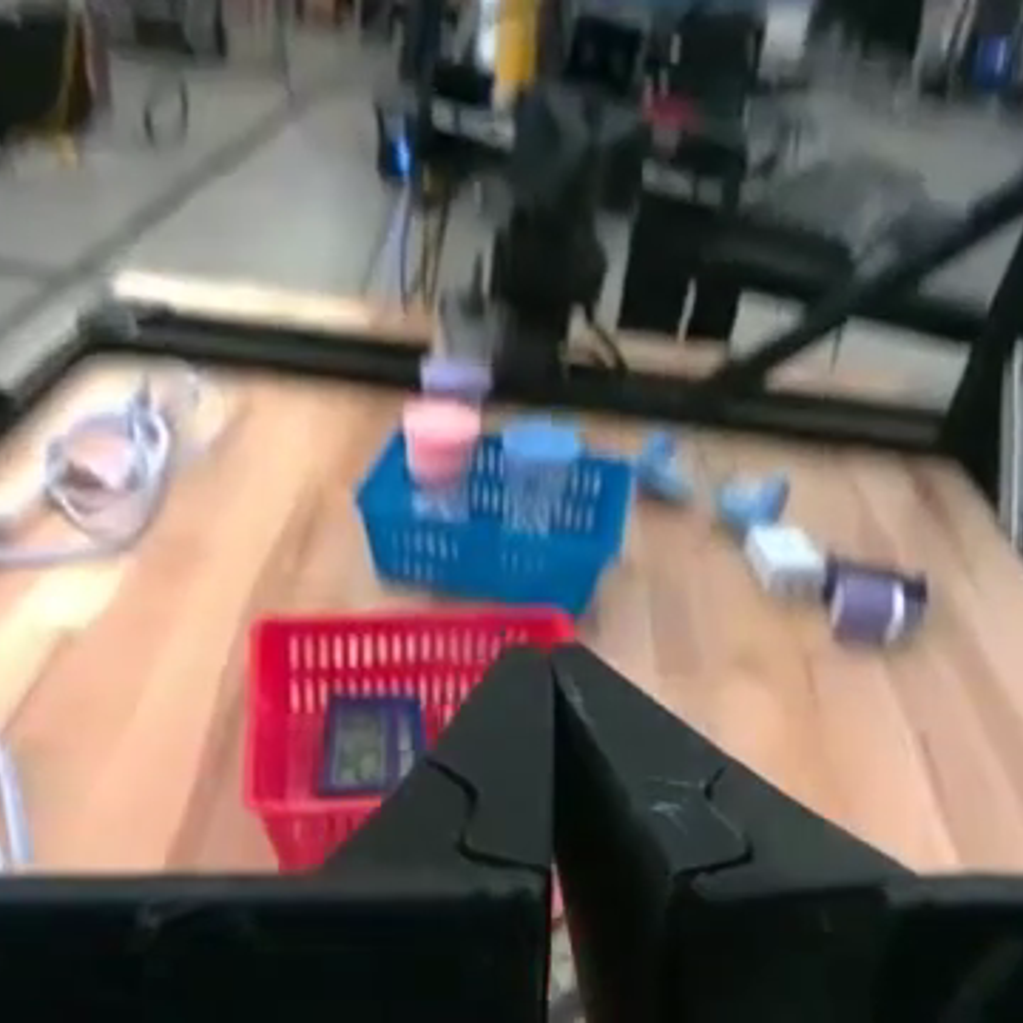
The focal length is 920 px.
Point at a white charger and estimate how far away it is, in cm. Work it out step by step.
Location: (785, 558)
Endpoints: (748, 561), (825, 561)
Span in pixels = 825 - 748 = 77 px
Actual span ≈ 4.6 cm
Distance = focal length × actual span / span in pixels = 920 × 4.6 / 77 = 55.0 cm
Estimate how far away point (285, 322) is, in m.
0.81
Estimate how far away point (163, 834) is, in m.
0.39
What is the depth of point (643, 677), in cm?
50.3
